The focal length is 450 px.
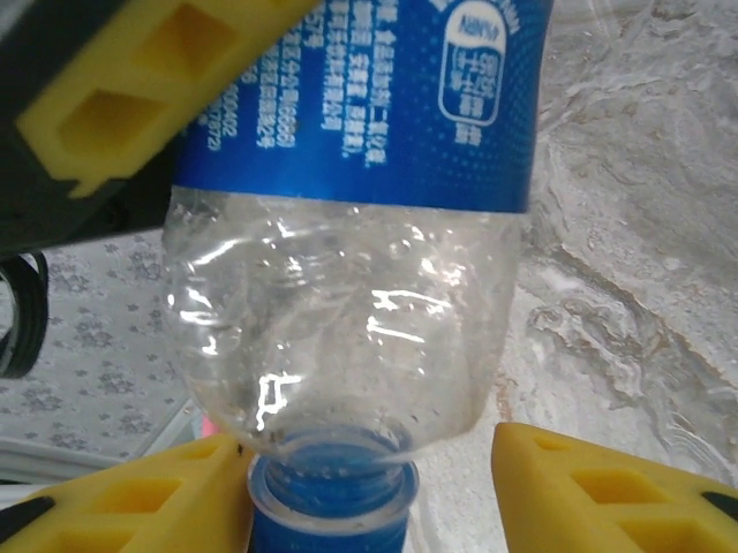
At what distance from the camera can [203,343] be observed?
2.52 inches

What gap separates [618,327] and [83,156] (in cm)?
35.9

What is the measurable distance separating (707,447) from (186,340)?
319mm

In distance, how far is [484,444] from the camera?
0.354m

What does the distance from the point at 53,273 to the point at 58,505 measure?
564 mm

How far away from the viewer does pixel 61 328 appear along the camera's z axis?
55.4cm

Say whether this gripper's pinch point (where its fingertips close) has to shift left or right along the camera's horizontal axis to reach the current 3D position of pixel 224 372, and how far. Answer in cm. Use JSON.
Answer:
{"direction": "left", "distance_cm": 2.2}

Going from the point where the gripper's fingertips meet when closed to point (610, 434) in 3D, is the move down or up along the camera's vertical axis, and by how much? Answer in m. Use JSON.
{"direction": "down", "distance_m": 0.071}

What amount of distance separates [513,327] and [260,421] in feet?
1.143

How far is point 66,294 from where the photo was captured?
0.539 meters

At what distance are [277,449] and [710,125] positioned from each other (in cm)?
43.2

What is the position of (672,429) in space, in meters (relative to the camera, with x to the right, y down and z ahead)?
(0.191, 0.096, 0.281)

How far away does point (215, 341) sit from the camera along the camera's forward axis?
6.4 cm

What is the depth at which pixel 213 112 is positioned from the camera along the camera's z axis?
5.3cm

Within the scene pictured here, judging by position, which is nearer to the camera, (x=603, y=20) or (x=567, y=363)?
(x=567, y=363)

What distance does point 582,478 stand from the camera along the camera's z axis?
0.070 meters

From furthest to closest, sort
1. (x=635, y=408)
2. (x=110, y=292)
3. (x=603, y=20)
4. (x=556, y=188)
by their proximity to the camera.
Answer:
(x=110, y=292) → (x=603, y=20) → (x=556, y=188) → (x=635, y=408)

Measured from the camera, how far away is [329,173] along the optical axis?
0.053 meters

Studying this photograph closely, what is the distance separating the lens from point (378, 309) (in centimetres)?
6.6

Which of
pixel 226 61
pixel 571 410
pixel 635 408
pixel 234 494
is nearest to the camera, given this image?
pixel 226 61

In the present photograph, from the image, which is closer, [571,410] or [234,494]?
[234,494]

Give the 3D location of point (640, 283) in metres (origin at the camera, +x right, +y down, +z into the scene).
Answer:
(0.202, 0.005, 0.334)

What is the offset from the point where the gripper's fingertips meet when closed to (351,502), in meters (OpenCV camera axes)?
(-0.004, 0.000, -0.023)

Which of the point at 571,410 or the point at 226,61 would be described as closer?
the point at 226,61

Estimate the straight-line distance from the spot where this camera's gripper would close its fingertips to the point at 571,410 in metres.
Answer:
0.279

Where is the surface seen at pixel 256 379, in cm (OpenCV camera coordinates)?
(-1.6, 1.5, 6.4)

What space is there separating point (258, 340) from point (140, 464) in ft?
0.109
